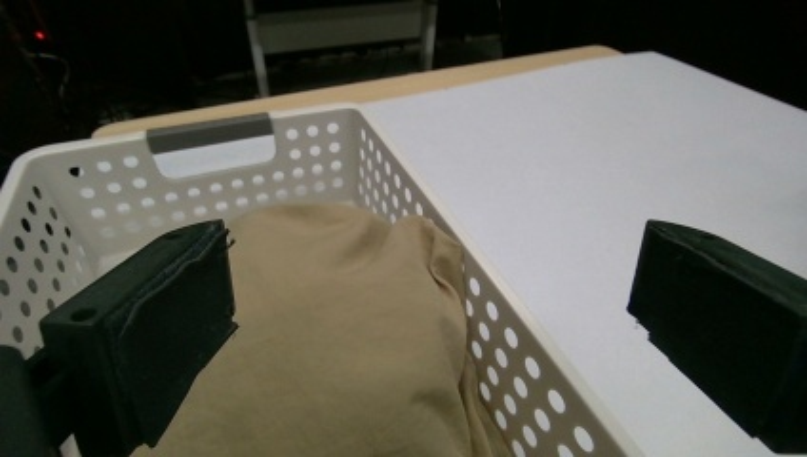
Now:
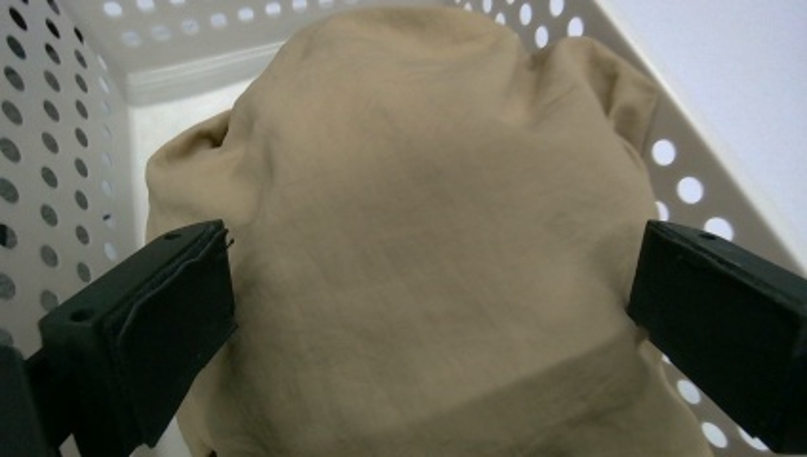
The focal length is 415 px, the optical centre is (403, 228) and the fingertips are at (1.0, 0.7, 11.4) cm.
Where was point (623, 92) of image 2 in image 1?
[437, 247]
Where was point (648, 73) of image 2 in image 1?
[454, 235]
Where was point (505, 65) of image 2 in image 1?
[349, 237]
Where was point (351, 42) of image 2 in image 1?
[255, 227]
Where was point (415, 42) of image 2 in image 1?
[301, 225]
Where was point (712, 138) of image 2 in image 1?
[495, 274]
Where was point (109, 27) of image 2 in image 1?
[92, 225]
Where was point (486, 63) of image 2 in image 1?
[340, 236]
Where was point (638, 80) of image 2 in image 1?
[445, 240]
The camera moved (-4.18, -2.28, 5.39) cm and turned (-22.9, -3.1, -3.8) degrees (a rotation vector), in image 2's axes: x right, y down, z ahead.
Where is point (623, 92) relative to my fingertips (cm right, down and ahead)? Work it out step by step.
In image 1: (437, 247)
Lens distortion: small
Without the rotation = (437, 247) rotated by (22.9, 3.1, 3.8) degrees = (467, 78)
Disparity in x = 467 - 623 = -156 px
Pixels from centre = 467 - 403 = 64 px
Depth = (focal length * move right - pixels from centre * move ahead) / disparity = (415 * (-4.18) - 64 * 5.39) / (-156) = (-1734.7 - 344.96) / (-156) = -2079.66 / (-156) = 13.3 cm
Right of the camera = (x - centre x) * depth / focal length = (623 - 403) * 13.3 / 415 = 7.1 cm
Down from the camera = (y - centre y) * depth / focal length = (92 - 228) * 13.3 / 415 = -4.4 cm
From the fingertips = (right, down, depth) - fingertips = (7.1, -4.4, 13.3) - (1.0, 0.7, 11.4) = (6.1, -5.1, 1.9) cm
Would closing now pinch that exact spot? no
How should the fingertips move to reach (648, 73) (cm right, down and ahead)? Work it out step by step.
In image 1: (454, 235)
Lens distortion: small
Without the rotation = (454, 235) rotated by (22.9, 3.1, 3.8) degrees = (487, 65)
Disparity in x = 487 - 648 = -161 px
Pixels from centre = 487 - 403 = 84 px
Depth = (focal length * move right - pixels from centre * move ahead) / disparity = (415 * (-4.18) - 84 * 5.39) / (-161) = (-1734.7 - 452.76) / (-161) = -2187.46 / (-161) = 13.6 cm
Right of the camera = (x - centre x) * depth / focal length = (648 - 403) * 13.6 / 415 = 8.0 cm
Down from the camera = (y - centre y) * depth / focal length = (73 - 228) * 13.6 / 415 = -5.1 cm
From the fingertips = (right, down, depth) - fingertips = (8.0, -5.1, 13.6) - (1.0, 0.7, 11.4) = (7.0, -5.8, 2.2) cm
Would closing now pinch that exact spot? no
